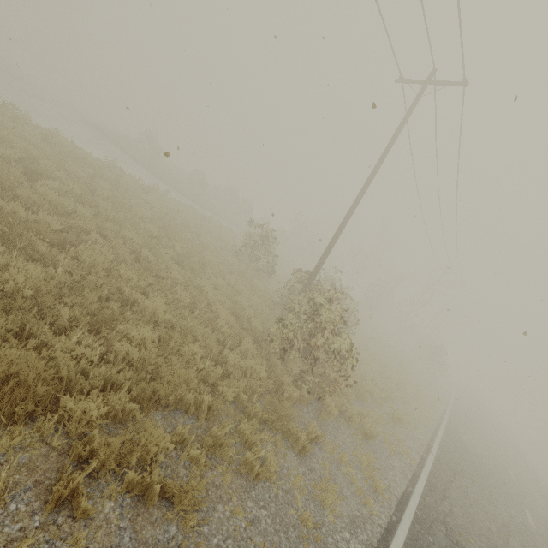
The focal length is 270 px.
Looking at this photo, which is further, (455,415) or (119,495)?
(455,415)

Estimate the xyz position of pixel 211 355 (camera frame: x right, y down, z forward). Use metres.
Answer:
(-1.34, 1.76, 5.89)

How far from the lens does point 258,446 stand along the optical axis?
4863mm

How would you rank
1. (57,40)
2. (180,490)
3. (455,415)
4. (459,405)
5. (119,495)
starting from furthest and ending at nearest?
(57,40) > (459,405) > (455,415) > (180,490) > (119,495)

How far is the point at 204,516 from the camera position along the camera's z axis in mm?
3516

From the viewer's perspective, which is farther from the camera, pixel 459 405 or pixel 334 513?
pixel 459 405

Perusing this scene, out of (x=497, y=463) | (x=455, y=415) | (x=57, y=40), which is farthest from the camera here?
(x=57, y=40)

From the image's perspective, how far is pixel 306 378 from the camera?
324 inches

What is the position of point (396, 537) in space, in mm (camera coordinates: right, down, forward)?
(2342, 5019, 5223)

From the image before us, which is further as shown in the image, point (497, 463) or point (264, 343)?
point (497, 463)

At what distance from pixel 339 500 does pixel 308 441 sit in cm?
111

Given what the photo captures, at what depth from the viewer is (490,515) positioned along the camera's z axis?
850cm

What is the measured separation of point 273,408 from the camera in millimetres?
5609

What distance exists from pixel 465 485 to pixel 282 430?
832 centimetres

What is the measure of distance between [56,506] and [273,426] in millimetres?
3745

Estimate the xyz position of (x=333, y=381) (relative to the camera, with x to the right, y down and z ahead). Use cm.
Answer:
(182, 329, 838)

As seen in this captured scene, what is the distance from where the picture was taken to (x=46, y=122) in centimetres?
1652

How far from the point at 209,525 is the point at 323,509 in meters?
2.40

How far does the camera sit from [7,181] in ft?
23.0

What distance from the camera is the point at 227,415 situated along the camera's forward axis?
528 centimetres

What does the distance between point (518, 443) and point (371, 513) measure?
33348 millimetres

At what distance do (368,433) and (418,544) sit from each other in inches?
109
